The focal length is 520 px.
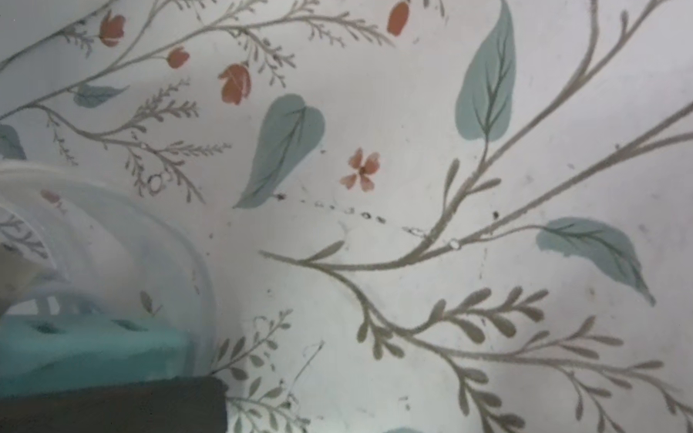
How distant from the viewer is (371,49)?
142 millimetres

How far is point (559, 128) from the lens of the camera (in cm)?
11.1

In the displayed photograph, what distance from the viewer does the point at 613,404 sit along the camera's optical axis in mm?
97

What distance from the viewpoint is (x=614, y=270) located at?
3.94 inches

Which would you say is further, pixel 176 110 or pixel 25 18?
pixel 25 18

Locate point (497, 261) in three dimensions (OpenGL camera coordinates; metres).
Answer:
(0.035, -0.010, -0.115)

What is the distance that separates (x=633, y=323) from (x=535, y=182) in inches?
1.43

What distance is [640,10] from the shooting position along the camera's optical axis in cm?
10.4

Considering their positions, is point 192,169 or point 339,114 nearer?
point 339,114

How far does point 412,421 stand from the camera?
4.80 inches

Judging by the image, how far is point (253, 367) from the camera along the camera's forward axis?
5.89 inches

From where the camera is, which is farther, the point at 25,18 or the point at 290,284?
the point at 25,18

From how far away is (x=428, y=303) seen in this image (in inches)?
4.86

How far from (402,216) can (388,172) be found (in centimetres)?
1.1

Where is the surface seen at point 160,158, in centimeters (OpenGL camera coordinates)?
(-5.2, 1.6, -17.8)

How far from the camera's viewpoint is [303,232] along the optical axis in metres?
0.146

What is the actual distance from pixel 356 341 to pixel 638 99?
86 millimetres

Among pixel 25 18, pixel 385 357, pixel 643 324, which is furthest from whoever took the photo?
pixel 25 18

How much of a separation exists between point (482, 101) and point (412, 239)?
0.036 metres

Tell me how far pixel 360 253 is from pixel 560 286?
52 millimetres

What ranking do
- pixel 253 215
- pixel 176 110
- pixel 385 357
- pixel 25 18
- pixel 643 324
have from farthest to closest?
1. pixel 25 18
2. pixel 176 110
3. pixel 253 215
4. pixel 385 357
5. pixel 643 324

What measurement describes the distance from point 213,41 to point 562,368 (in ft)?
0.440

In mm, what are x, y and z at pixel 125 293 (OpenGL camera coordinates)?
(-59, -21, -170)
